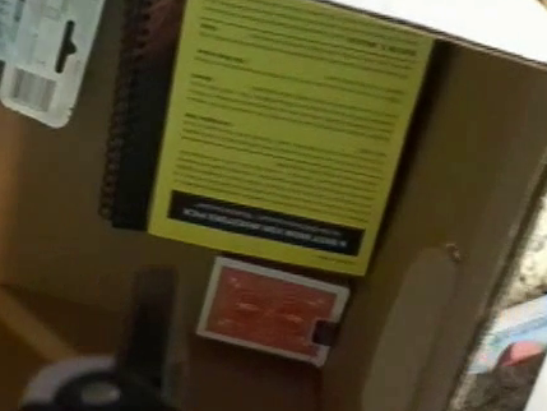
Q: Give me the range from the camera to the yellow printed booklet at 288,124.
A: It's roughly 54.6 cm from the lens.
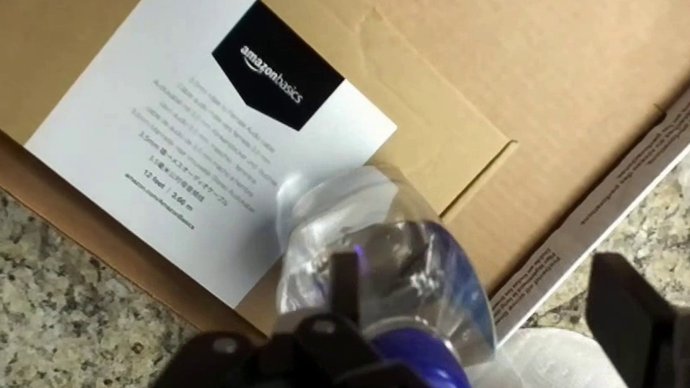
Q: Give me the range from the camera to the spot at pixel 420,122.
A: It's roughly 30.8 cm from the lens.
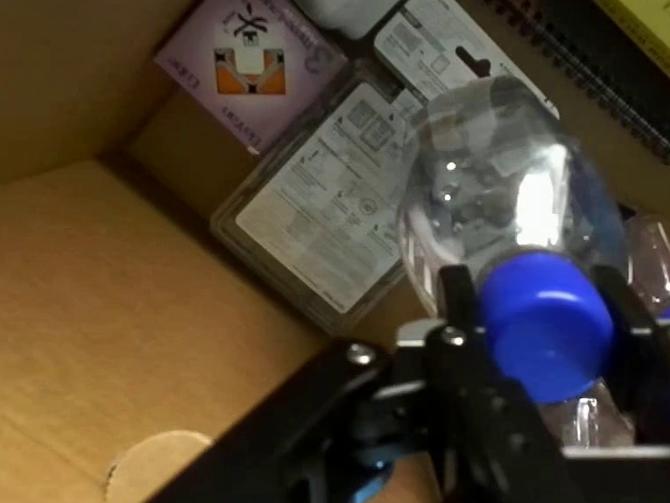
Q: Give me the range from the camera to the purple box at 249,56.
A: It's roughly 29.6 cm from the lens.
